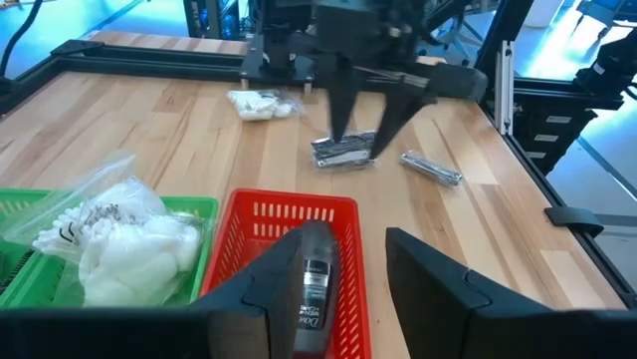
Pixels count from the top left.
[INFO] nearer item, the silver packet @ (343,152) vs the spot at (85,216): The spot at (85,216).
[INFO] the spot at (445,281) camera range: 7 cm.
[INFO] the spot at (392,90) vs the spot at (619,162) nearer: The spot at (392,90).
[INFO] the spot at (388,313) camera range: 28 cm.
